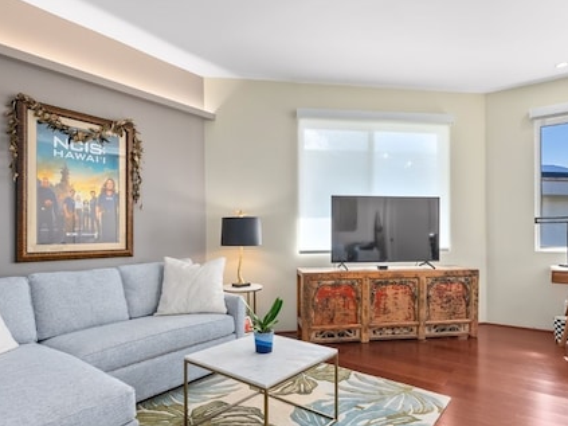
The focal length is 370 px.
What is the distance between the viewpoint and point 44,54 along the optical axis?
291 centimetres

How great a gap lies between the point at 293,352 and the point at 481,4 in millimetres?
2748

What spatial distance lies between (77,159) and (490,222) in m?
4.37

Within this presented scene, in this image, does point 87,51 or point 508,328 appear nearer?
point 87,51

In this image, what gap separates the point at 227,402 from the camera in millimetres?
2286

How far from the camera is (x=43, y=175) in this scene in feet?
9.12

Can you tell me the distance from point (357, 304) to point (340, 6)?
2.57m

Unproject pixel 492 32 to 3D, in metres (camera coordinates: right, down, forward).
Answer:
(1.73, -1.47, 3.10)

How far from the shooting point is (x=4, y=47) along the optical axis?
259cm

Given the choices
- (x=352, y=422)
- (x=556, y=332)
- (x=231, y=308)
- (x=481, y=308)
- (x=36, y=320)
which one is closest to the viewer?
(x=352, y=422)

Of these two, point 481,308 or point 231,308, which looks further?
point 481,308

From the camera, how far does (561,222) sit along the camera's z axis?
389 centimetres

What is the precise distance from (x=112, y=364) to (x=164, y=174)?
6.43ft

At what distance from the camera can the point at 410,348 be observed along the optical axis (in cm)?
338

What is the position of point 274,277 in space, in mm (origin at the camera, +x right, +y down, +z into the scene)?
(-97, 718, 3964)

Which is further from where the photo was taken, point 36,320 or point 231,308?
point 231,308

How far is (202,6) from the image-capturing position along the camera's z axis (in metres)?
2.81

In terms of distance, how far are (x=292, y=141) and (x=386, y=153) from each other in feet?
3.60

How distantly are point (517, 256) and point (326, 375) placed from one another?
2855mm

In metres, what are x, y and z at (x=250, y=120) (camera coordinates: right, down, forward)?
(-0.36, -0.99, 4.09)

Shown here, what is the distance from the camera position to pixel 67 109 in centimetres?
295

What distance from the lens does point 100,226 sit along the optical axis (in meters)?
3.10

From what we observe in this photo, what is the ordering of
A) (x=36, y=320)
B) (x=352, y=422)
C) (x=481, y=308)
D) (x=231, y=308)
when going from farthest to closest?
(x=481, y=308)
(x=231, y=308)
(x=36, y=320)
(x=352, y=422)
